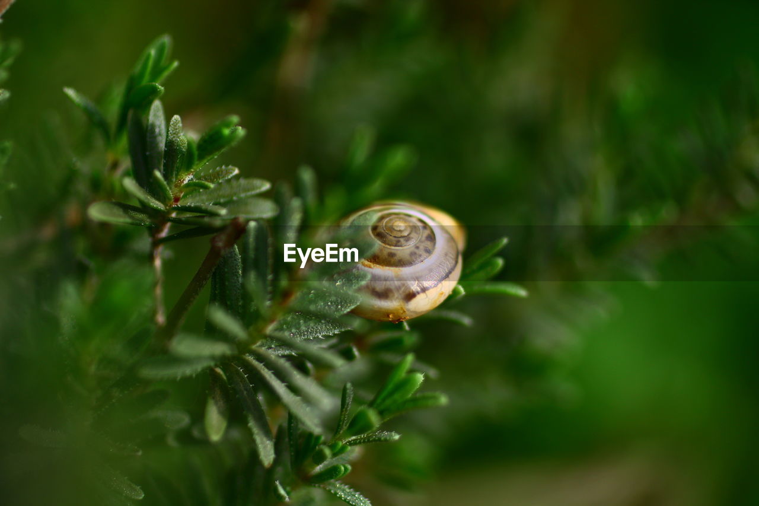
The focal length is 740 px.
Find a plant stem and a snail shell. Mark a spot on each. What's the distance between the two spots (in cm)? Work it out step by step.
Plant stem: pixel (200, 279), depth ≈ 7.9 cm
Snail shell: pixel (408, 260), depth ≈ 8.9 cm
Offset in the image plane ≈ 2.3 cm
Depth offset = 8.9 - 7.9 = 1.0 cm
Distance = √(offset in the image plane² + depth offset²) = √(2.3² + 1.0²) = 2.5 cm
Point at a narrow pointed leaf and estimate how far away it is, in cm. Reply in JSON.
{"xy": [254, 414], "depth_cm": 7.8}
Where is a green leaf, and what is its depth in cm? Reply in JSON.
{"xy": [256, 271], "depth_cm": 7.9}
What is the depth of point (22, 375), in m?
0.083
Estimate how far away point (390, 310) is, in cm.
8.6
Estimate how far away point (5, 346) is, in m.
0.086
